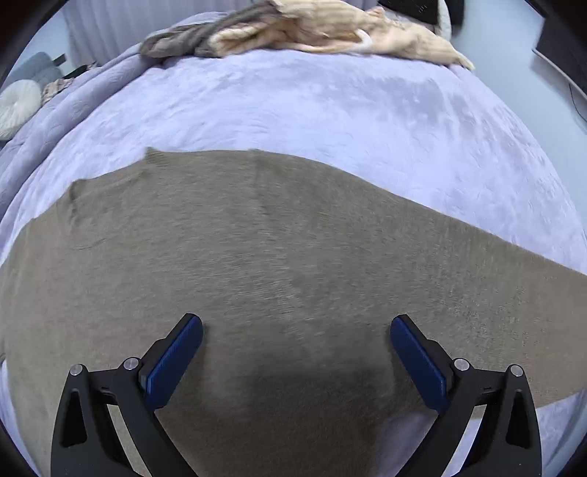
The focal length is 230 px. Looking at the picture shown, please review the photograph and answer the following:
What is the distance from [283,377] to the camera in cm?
10.3

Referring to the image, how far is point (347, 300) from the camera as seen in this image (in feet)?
0.390

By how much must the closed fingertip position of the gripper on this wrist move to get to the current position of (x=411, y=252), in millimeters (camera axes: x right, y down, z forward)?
(74, -34, 1)

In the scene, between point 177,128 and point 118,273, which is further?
point 177,128

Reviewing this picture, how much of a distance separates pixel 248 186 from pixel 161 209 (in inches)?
2.74

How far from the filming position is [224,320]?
0.113 metres

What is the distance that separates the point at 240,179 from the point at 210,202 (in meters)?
0.027

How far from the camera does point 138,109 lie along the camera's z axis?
220 millimetres

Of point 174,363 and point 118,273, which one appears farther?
point 118,273

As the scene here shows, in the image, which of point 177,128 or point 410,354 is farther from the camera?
point 177,128

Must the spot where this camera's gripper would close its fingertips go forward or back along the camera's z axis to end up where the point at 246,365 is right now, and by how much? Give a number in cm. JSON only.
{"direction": "back", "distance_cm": 2.6}

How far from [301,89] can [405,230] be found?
19.4cm

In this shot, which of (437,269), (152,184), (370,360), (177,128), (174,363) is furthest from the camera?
(177,128)

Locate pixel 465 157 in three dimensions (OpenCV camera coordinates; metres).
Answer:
(0.188, -0.103, 0.183)

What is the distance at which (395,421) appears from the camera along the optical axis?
9.1cm

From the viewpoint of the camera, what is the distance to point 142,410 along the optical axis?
0.040m

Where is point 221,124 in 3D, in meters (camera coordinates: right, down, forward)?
(-0.073, -0.123, 0.188)

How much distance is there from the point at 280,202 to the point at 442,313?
12.5cm

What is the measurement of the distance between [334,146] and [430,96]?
221 mm

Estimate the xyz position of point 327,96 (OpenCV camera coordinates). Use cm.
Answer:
(3.5, -16.9, 20.6)

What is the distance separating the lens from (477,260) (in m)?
0.129

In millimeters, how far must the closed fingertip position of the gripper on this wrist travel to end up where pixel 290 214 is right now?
57

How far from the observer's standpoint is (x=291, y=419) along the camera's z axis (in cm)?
9.3

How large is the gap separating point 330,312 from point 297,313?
0.018 meters

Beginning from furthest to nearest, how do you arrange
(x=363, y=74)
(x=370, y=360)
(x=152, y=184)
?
1. (x=363, y=74)
2. (x=152, y=184)
3. (x=370, y=360)

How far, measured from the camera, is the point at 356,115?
0.197 m

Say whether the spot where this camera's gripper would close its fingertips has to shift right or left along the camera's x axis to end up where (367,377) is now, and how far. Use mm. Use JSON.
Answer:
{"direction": "right", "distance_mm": 38}
